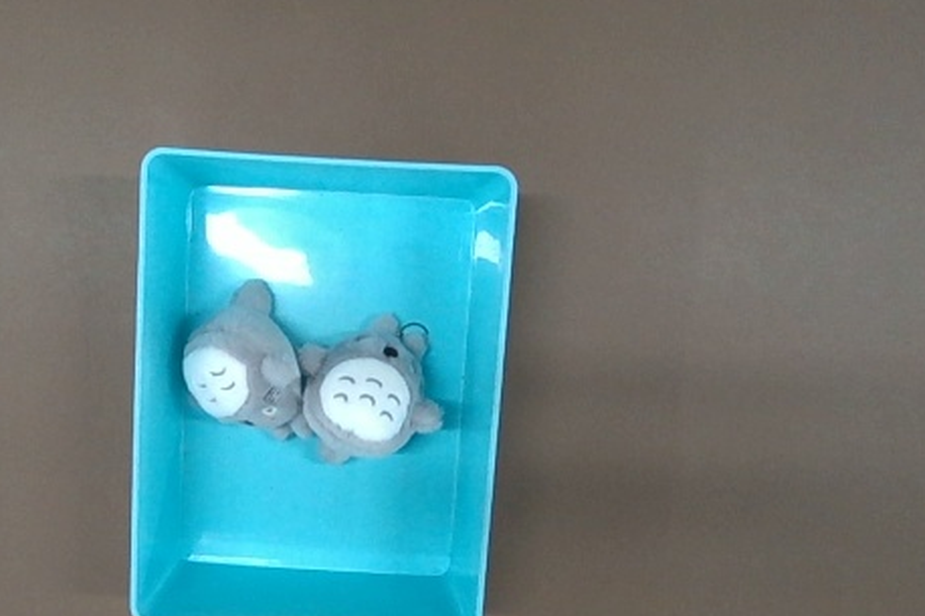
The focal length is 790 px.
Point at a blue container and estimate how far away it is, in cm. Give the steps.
Pixel: (156, 394)
Edges: (137, 387), (500, 406)
Apparent size = √((500 − 137)² + (406 − 387)²) = 363 px
True size ≈ 24.5 cm
Distance from the camera = focal length × true size ÷ apparent size = 790 × 24.5 ÷ 363 = 53.3 cm
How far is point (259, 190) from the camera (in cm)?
59.8
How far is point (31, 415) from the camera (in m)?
0.618
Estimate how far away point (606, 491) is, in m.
0.628
